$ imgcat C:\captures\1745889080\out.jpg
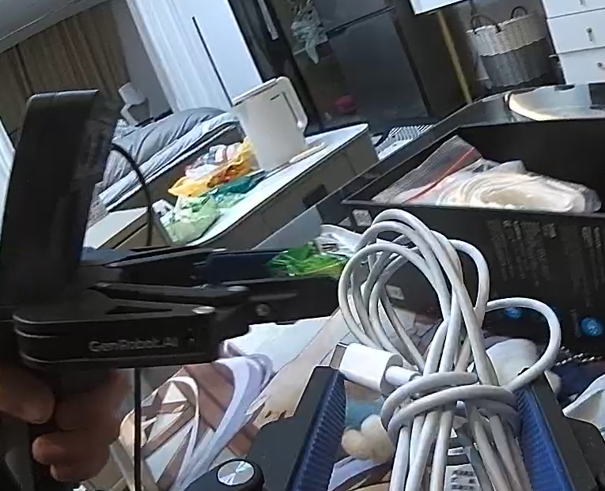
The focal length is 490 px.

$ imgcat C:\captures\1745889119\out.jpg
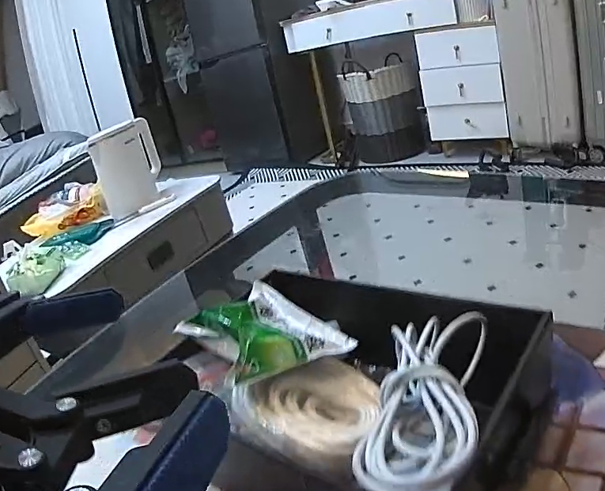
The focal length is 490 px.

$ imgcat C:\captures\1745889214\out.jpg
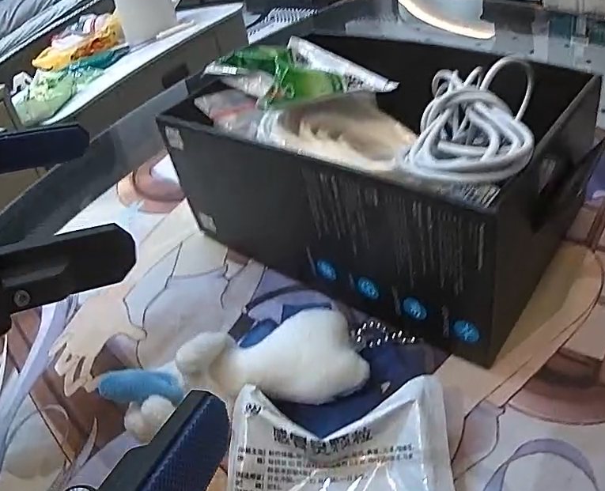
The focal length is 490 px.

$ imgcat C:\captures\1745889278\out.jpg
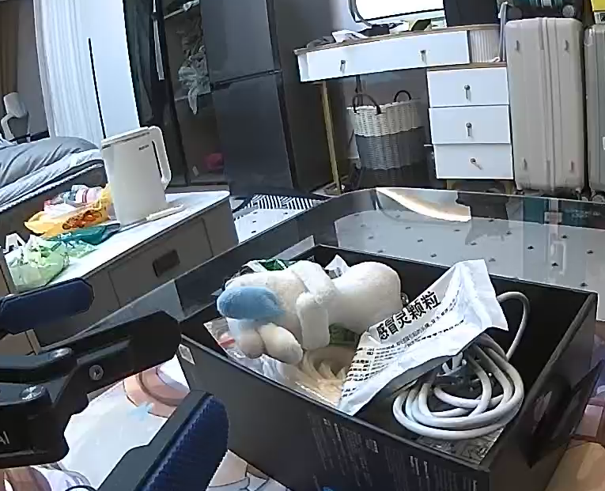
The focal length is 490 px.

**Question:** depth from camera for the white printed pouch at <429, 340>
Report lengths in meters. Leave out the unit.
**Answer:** 0.166

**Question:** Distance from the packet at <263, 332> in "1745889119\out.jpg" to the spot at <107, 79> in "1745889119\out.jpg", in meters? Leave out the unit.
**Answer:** 3.357

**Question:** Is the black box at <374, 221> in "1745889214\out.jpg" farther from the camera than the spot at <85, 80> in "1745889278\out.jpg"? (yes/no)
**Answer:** no

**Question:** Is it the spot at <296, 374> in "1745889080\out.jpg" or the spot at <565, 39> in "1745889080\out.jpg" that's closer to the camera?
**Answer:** spot at <296, 374> in "1745889080\out.jpg"

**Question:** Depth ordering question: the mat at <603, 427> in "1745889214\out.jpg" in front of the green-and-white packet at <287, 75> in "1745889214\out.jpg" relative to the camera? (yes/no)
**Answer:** yes

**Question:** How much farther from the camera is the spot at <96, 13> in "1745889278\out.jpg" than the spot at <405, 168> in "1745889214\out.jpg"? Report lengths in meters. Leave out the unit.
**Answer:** 2.869

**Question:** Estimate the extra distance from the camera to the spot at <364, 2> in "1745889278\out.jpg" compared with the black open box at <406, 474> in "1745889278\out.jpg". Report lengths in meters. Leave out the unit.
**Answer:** 2.134

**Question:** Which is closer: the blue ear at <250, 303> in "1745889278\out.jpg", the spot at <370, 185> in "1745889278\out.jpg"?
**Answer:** blue ear at <250, 303> in "1745889278\out.jpg"

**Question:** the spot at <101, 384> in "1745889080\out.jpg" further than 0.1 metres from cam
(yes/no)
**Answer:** yes

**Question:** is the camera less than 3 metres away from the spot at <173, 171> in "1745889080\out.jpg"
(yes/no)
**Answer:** yes

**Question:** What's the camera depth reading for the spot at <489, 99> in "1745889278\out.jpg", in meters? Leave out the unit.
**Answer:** 1.768

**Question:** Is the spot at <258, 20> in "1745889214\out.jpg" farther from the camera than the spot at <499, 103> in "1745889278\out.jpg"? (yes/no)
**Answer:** yes

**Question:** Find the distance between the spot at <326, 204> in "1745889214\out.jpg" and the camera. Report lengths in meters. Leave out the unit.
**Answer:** 0.170

